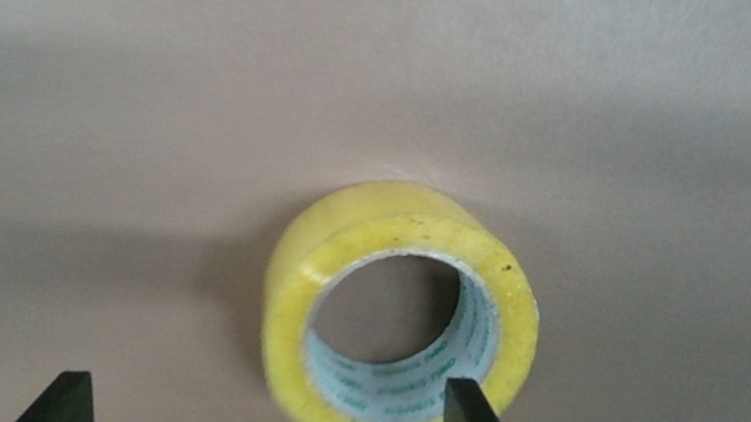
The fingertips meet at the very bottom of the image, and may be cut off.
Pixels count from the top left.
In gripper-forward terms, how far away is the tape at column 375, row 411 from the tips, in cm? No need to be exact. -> 9 cm
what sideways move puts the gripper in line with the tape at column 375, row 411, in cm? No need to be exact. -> right: 4 cm
